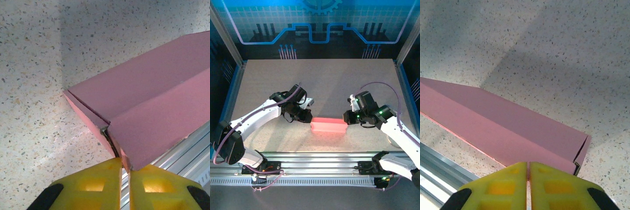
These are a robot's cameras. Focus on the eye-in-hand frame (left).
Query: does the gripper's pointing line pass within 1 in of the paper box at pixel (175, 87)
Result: no
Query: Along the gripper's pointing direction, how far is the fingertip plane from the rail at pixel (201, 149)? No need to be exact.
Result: 20 cm
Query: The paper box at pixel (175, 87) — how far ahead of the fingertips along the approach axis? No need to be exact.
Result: 2 cm
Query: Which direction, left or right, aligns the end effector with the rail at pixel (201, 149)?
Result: right
